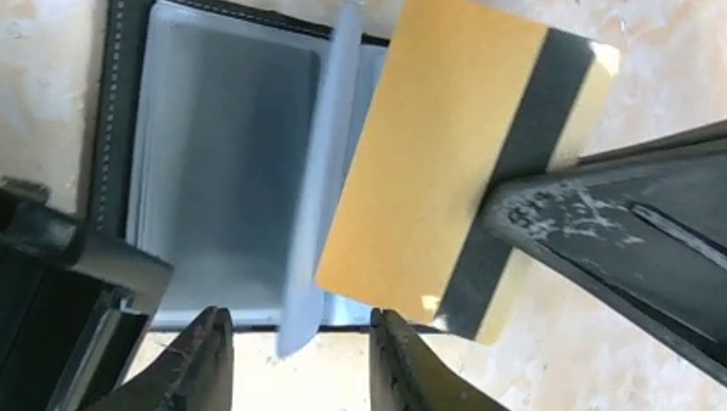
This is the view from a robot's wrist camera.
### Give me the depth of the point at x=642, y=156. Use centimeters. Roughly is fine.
Roughly 19 cm

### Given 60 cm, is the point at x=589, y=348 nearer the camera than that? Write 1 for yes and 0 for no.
1

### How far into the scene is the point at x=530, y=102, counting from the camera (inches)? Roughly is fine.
Roughly 7 in

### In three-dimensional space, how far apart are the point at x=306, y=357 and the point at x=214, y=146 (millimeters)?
Roughly 82 mm

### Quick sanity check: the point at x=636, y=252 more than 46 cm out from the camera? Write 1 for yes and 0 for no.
0

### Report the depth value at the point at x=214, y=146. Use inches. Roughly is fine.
Roughly 9 in

